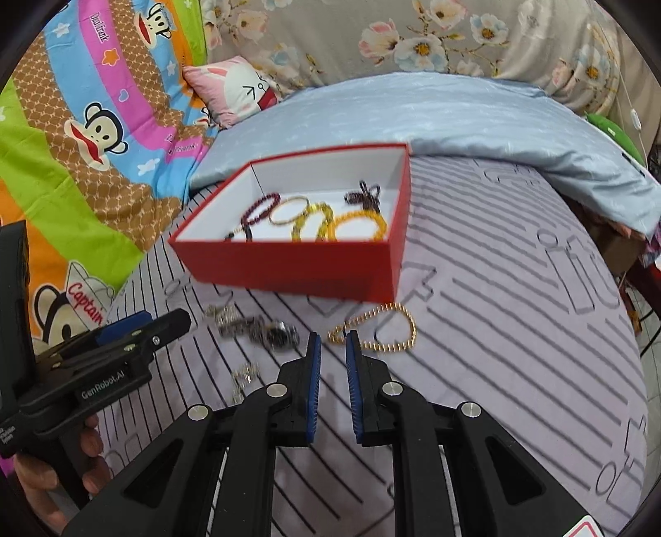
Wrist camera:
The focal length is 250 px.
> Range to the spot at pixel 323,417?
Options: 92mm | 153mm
153mm
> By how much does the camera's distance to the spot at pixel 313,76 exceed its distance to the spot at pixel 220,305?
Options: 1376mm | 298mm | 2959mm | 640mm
640mm
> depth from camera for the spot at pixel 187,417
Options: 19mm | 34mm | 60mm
60mm
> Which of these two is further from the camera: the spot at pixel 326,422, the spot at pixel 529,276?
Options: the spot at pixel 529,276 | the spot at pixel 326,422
the spot at pixel 529,276
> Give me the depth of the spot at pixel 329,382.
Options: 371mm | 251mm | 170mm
170mm
